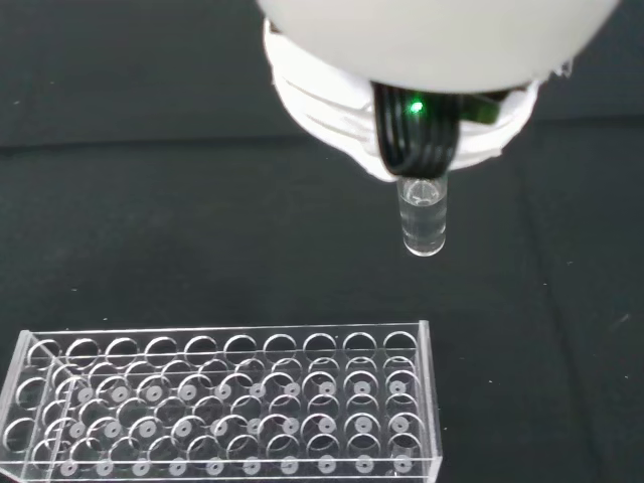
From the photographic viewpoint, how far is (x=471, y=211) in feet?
1.666

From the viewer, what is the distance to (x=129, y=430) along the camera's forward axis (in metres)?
0.417

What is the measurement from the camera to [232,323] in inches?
18.18

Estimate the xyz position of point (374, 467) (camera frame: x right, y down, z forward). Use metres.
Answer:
(0.032, 0.144, 0.394)

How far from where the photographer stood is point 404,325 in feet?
1.480

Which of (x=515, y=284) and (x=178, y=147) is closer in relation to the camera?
(x=515, y=284)

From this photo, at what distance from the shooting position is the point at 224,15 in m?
0.674

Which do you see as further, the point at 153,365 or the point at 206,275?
the point at 206,275

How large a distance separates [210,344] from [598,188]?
1.109 ft

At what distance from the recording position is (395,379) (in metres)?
0.427

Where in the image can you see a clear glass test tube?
[424, 215]

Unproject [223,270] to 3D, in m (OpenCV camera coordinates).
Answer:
(-0.080, 0.022, 0.489)

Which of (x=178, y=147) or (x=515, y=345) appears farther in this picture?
(x=178, y=147)

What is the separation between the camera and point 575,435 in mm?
402

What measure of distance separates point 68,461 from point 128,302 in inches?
4.77

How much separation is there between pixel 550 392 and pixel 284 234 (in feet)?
0.761

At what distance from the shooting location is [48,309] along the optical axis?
18.79 inches

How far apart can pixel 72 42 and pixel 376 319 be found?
45.7cm
